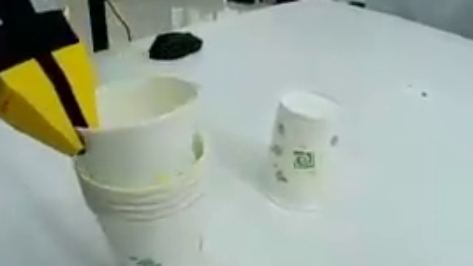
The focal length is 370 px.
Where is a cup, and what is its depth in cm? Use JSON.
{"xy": [305, 131], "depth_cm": 28.1}
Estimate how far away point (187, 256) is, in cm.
20.7
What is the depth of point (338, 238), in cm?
27.4
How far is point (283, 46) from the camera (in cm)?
69.6
